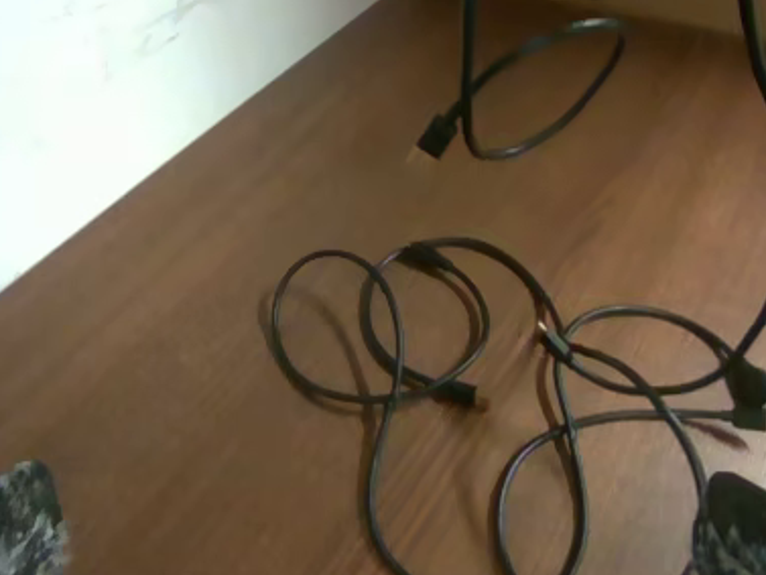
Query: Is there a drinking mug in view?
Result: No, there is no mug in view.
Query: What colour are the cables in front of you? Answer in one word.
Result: Black
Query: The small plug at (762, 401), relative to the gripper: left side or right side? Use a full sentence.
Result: For alignment with the small plug at (762, 401), the direction of travel is right.
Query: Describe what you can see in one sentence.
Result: Several dark cables with small connectors lie looped and tangled on a brown wood-like surface, with a pale area at the upper left and mottled gripper tips at the lower corners.
